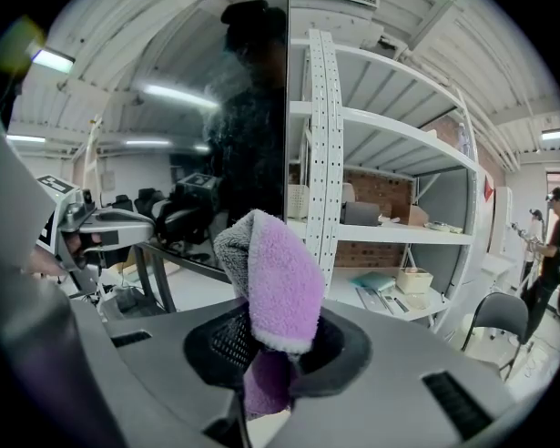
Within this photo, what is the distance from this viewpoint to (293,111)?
411 millimetres

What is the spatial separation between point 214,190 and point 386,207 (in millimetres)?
1391

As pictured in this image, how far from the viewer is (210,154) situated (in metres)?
0.11

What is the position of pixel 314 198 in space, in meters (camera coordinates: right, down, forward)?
(0.116, -0.084, 0.446)

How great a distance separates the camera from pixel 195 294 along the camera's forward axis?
0.67 meters

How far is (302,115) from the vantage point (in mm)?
421

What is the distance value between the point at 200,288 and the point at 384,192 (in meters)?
1.62

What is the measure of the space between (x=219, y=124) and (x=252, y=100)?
37 millimetres

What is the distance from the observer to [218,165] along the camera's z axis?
0.375 feet

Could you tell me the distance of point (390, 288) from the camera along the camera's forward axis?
0.65 meters

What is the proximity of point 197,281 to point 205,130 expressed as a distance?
967 mm

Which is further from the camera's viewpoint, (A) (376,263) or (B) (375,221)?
(A) (376,263)

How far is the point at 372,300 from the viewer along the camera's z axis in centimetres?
63.7

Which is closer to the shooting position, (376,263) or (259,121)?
(259,121)

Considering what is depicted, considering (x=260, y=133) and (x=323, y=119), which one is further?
(x=323, y=119)

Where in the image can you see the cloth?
(272, 284)

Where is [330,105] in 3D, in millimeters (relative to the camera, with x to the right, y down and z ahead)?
(180, -430, 386)

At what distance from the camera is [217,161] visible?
0.11 m
